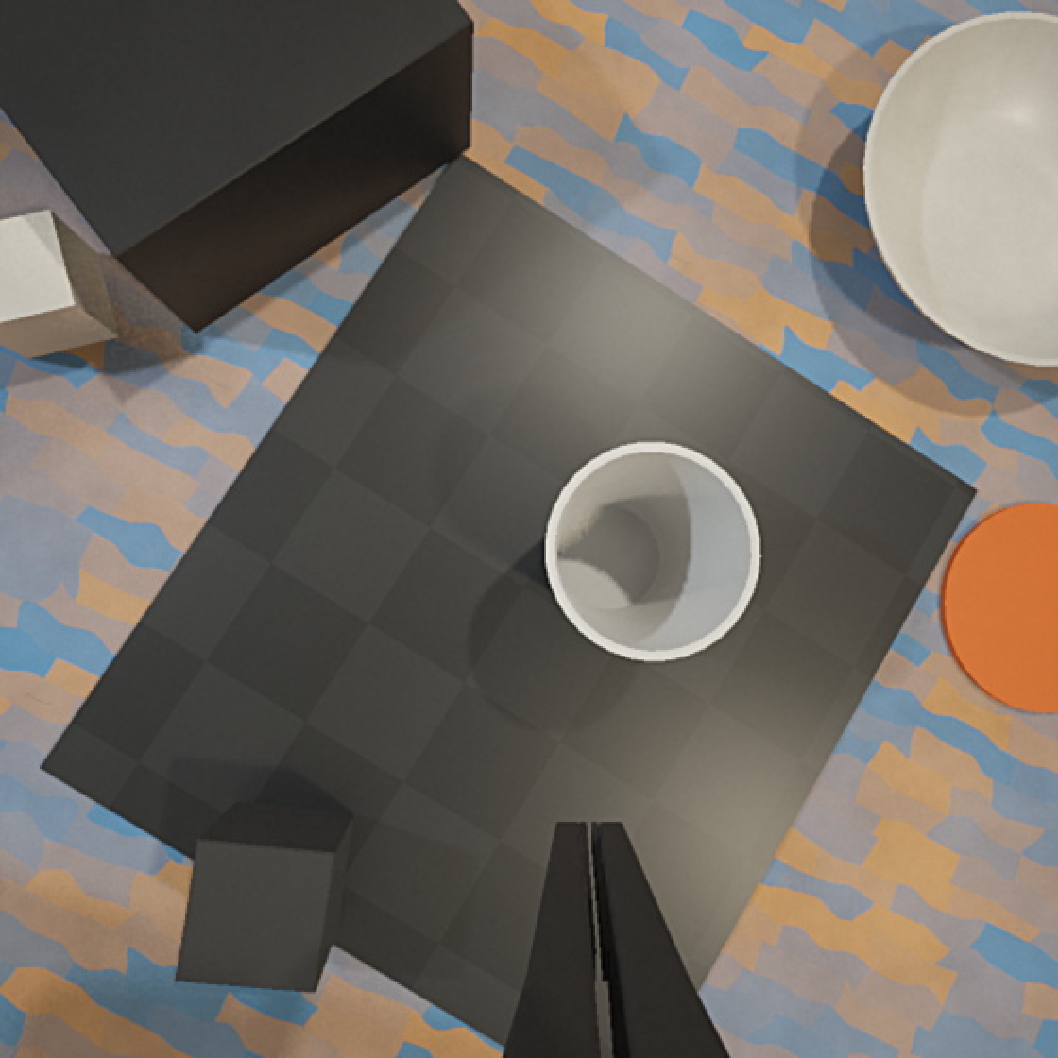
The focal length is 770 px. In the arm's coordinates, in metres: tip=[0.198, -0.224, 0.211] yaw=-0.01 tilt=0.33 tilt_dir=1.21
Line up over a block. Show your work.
Block: pixel (265, 898)
Spot straight below the gripper: (499, 656)
Gap right in the image ~ -0.087 m
Gap up in the image ~ -0.081 m
Image right, in the arm's axes = (cos(yaw), sin(yaw)) = (cos(-0.01), sin(-0.01)) = (1.000, -0.010)
Image up, in the arm's axes = (-sin(yaw), cos(yaw)) = (0.010, 1.000)
Move = gap right * image right + gap up * image up = -0.087 * (1.000, -0.010) + (-0.081) * (0.010, 1.000) = (-0.088, -0.080) m
Target = tip + move = (0.198, -0.224) + (-0.088, -0.080) = (0.110, -0.304) m
Distance to move = sqrt((-0.088)**2 + (-0.080)**2) = 0.119 m
Lined up before the move (within 0.02 m)? 0.119 >= 0.02, so no
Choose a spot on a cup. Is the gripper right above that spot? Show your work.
Cup: pixel (652, 550)
Spot straight below the gripper: (499, 656)
Gap right in the image ~ 0.070 m
Gap up in the image ~ 0.047 m
Image right, in the arm's axes = (cos(yaw), sin(yaw)) = (cos(-0.01), sin(-0.01)) = (1.000, -0.010)
Image up, in the arm's axes = (-sin(yaw), cos(yaw)) = (0.010, 1.000)
Move = gap right * image right + gap up * image up = 0.070 * (1.000, -0.010) + 0.047 * (0.010, 1.000) = (0.070, 0.046) m
Target = tip + move = (0.198, -0.224) + (0.070, 0.046) = (0.268, -0.178) m
Distance to move = sqrt(0.070**2 + 0.046**2) = 0.084 m
Lined up (within 0.02 m)? 0.084 >= 0.02, so no
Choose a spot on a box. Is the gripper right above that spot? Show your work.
Box: pixel (235, 125)
Spot straight below the gripper: (499, 656)
Gap right in the image ~ -0.096 m
Gap up in the image ~ 0.192 m
Image right, in the arm's axes = (cos(yaw), sin(yaw)) = (cos(-0.01), sin(-0.01)) = (1.000, -0.010)
Image up, in the arm's axes = (-sin(yaw), cos(yaw)) = (0.010, 1.000)
Move = gap right * image right + gap up * image up = -0.096 * (1.000, -0.010) + 0.192 * (0.010, 1.000) = (-0.094, 0.193) m
Target = tip + move = (0.198, -0.224) + (-0.094, 0.193) = (0.104, -0.031) m
Distance to move = sqrt((-0.094)**2 + 0.193**2) = 0.215 m
Lined up (within 0.02 m)? 0.215 >= 0.02, so no
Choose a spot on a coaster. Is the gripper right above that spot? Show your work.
Coaster: pixel (1006, 605)
Spot straight below the gripper: (499, 656)
Gap right in the image ~ 0.240 m
Gap up in the image ~ 0.021 m
Image right, in the arm's axes = (cos(yaw), sin(yaw)) = (cos(-0.01), sin(-0.01)) = (1.000, -0.010)
Image up, in the arm's axes = (-sin(yaw), cos(yaw)) = (0.010, 1.000)
Move = gap right * image right + gap up * image up = 0.240 * (1.000, -0.010) + 0.021 * (0.010, 1.000) = (0.240, 0.019) m
Target = tip + move = (0.198, -0.224) + (0.240, 0.019) = (0.438, -0.205) m
Distance to move = sqrt(0.240**2 + 0.019**2) = 0.241 m
Lined up (within 0.02 m)? 0.241 >= 0.02, so no
